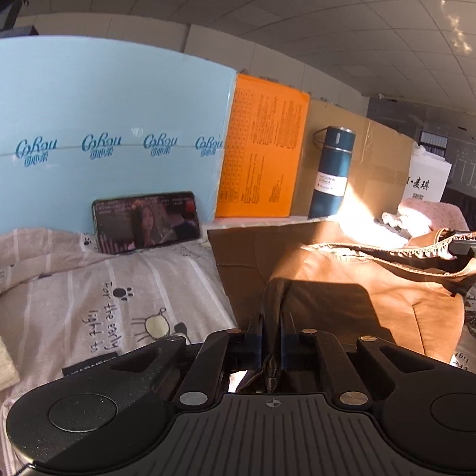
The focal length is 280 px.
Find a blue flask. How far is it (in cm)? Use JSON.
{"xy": [339, 139], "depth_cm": 53.0}
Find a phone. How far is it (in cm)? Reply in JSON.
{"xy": [127, 223], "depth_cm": 32.5}
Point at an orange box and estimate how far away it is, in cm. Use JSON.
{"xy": [268, 113], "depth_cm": 50.4}
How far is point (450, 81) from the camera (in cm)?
298.5
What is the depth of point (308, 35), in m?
2.99
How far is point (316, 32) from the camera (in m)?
2.84
